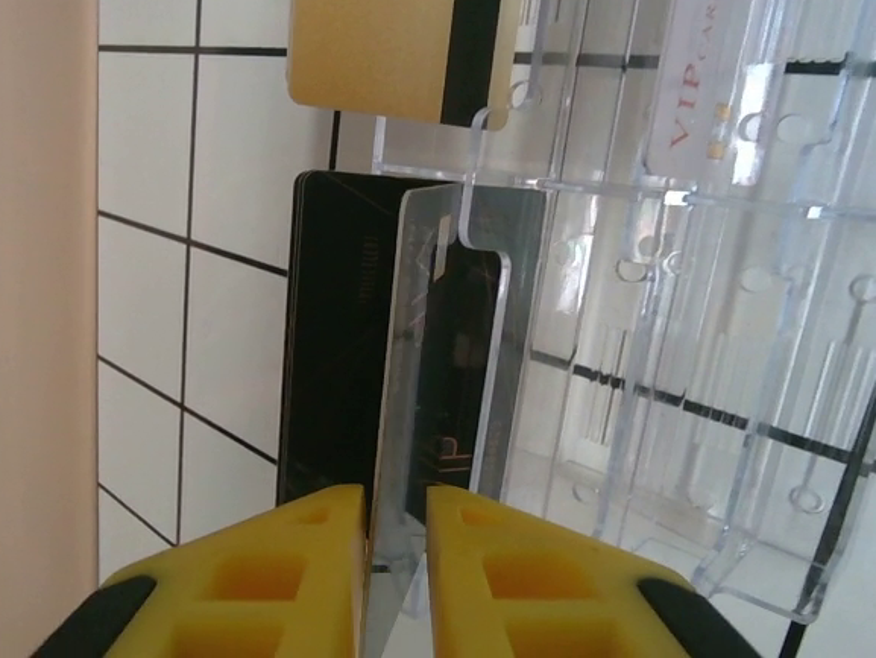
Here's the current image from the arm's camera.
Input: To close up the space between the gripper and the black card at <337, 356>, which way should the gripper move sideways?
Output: left
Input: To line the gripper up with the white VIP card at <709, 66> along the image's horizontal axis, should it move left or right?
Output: right
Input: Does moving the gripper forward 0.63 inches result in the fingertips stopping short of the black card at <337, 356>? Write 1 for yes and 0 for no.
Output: 1
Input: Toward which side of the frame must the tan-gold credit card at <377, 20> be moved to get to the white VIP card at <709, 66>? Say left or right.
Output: right
